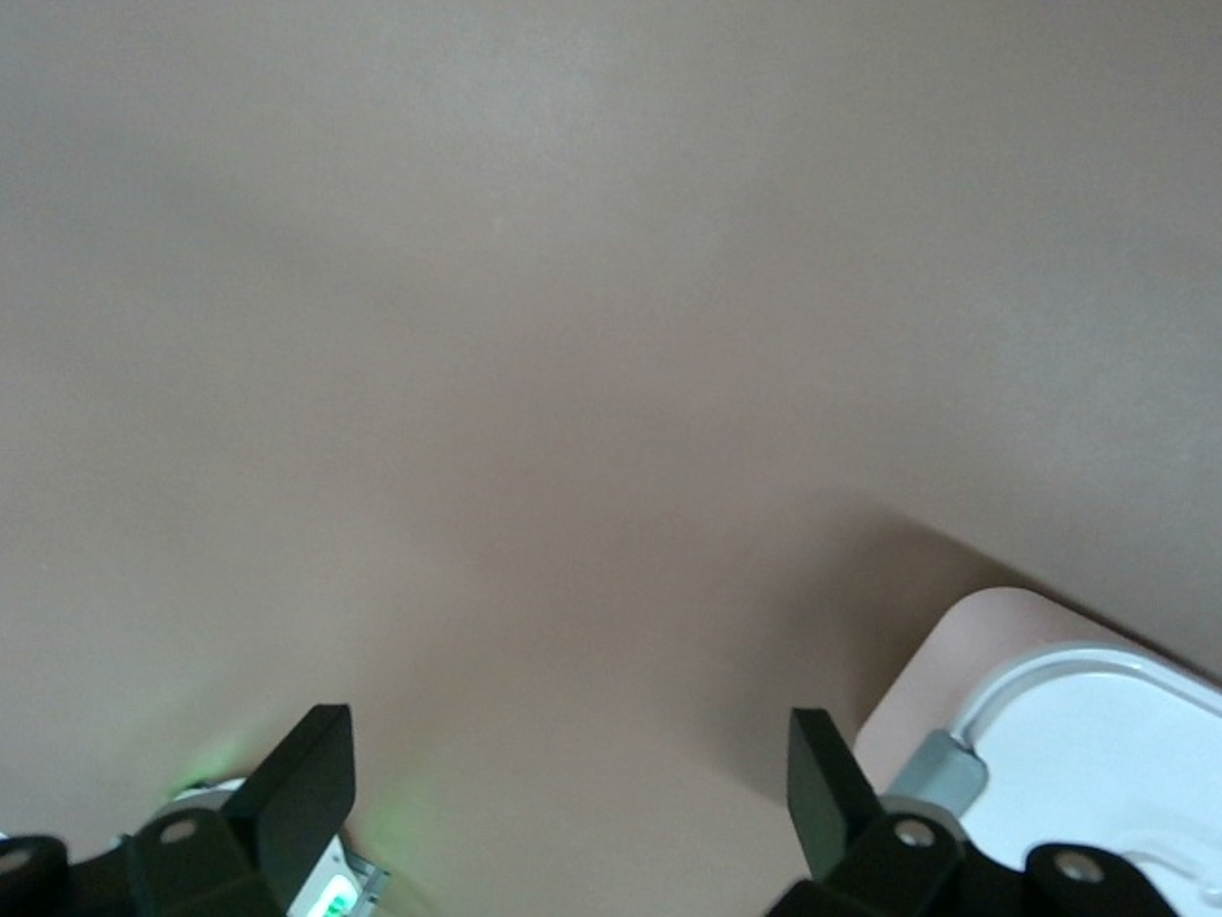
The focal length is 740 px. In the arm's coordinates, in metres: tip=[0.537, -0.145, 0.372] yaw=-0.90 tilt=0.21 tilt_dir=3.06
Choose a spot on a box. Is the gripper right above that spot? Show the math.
Box: at (1043, 765)
Spot straight below the gripper: (676, 428)
Offset right in the picture ≈ 0.203 m
Offset up in the picture ≈ -0.151 m
Picture right, in the arm's axes = (cos(yaw), sin(yaw)) = (cos(-0.90), sin(-0.90)) = (0.622, -0.783)
Picture up, in the arm's axes = (-sin(yaw), cos(yaw)) = (0.783, 0.622)
Move = offset right × picture right + offset up × picture up = 0.203 × (0.622, -0.783) + (-0.151) × (0.783, 0.622) = (0.008, -0.253) m
Goal = tip + move = (0.537, -0.145) + (0.008, -0.253) = (0.545, -0.398) m
Distance to move = √(0.008² + (-0.253)²) = 0.253 m
Lined up (within 0.02 m)? 0.253 ≥ 0.02, so no
